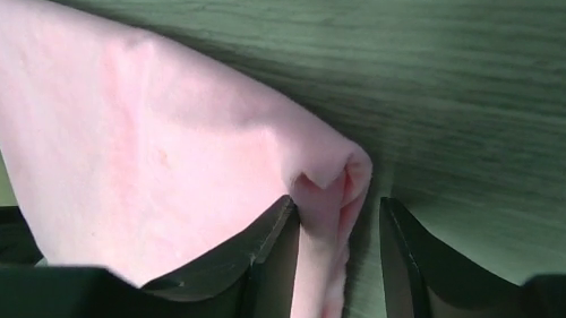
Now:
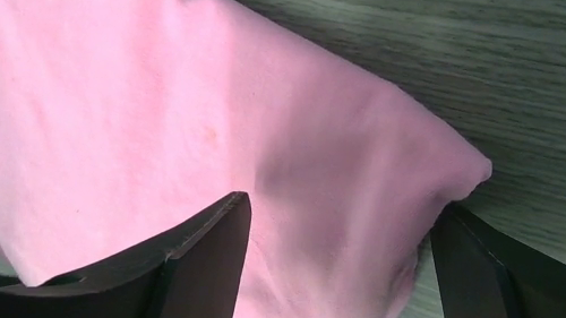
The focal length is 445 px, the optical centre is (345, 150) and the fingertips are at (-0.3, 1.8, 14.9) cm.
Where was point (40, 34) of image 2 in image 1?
[46, 89]
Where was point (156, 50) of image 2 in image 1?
[121, 90]
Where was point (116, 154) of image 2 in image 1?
[109, 182]
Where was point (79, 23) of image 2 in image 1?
[69, 77]
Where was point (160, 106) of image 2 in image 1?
[131, 138]
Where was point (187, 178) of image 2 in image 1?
[156, 197]
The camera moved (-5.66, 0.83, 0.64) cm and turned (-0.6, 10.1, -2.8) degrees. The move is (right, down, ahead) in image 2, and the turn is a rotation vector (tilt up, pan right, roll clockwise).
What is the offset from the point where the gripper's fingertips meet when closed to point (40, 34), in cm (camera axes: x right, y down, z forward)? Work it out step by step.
Same point in image 1: (46, 89)
Lens distortion: small
Without the rotation = (46, 89) rotated by (0.6, -10.1, 2.8) degrees = (-81, 56)
Disparity in x = -81 - 40 = -121 px
Pixels from centre = -81 - 345 = -426 px
Depth = (focal length * move right - pixels from centre * move ahead) / disparity = (445 * (-5.66) - (-426) * 0.64) / (-121) = (-2518.7 - (-272.64)) / (-121) = -2246.06 / (-121) = 18.6 cm
Right of the camera: about -13.0 cm
Down from the camera: about -4.9 cm
From the fingertips = (right, down, depth) - fingertips = (-13.0, -4.9, 18.6) - (-0.3, 1.8, 14.9) = (-12.7, -6.7, 3.7) cm
Between the fingers? no
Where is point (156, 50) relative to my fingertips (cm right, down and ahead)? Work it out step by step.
Same point in image 1: (121, 90)
Lens distortion: small
Without the rotation = (121, 90) rotated by (0.6, -10.1, 2.8) degrees = (15, 64)
Disparity in x = 15 - 156 = -141 px
Pixels from centre = 15 - 345 = -330 px
Depth = (focal length * move right - pixels from centre * move ahead) / disparity = (445 * (-5.66) - (-330) * 0.64) / (-141) = (-2518.7 - (-211.2)) / (-141) = -2307.5 / (-141) = 16.4 cm
Right of the camera = (x - centre x) * depth / focal length = (156 - 345) * 16.4 / 445 = -7.0 cm
Down from the camera = (y - centre y) * depth / focal length = (50 - 150) * 16.4 / 445 = -3.7 cm
From the fingertips = (right, down, depth) - fingertips = (-7.0, -3.7, 16.4) - (-0.3, 1.8, 14.9) = (-6.7, -5.5, 1.5) cm
Between the fingers? no
